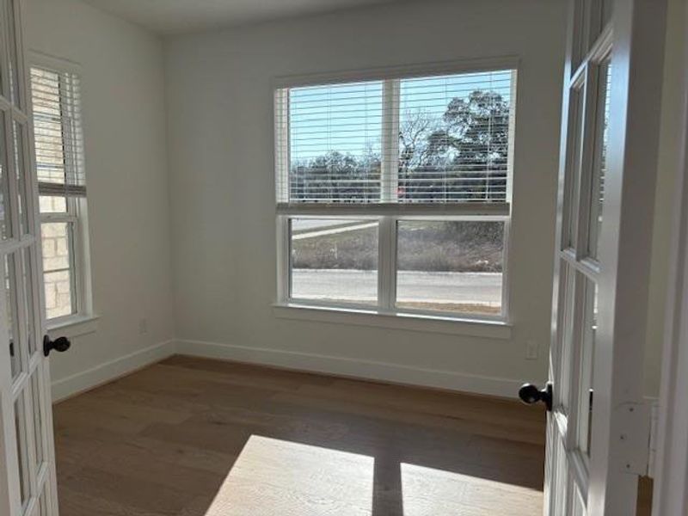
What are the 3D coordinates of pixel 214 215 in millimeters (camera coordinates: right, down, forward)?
(-1070, -352, 4074)

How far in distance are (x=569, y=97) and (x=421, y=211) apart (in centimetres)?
229

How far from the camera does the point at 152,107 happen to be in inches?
158

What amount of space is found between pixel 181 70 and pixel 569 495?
404 centimetres

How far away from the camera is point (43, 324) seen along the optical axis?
152 centimetres

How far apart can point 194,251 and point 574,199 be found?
3.55 meters

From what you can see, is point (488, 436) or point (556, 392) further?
point (488, 436)

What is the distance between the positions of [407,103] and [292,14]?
41.7 inches

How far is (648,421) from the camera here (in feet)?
2.16

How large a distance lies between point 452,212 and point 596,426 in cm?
270

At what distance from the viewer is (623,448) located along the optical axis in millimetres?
677

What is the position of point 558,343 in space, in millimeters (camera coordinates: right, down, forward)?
(536, 214, 1230)

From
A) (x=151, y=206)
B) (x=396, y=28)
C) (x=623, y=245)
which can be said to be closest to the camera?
(x=623, y=245)

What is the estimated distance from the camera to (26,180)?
1.44 metres

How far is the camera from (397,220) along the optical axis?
11.7 ft

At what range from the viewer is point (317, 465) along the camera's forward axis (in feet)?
8.23

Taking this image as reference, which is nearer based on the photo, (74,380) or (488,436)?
(488,436)

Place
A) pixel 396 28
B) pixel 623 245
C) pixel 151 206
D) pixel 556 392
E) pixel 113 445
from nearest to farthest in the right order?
1. pixel 623 245
2. pixel 556 392
3. pixel 113 445
4. pixel 396 28
5. pixel 151 206

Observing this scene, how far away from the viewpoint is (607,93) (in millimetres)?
896

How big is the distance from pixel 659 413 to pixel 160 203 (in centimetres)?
404

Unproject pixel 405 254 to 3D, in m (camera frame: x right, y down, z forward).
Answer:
(0.45, -0.02, 3.60)

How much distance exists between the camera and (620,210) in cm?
66
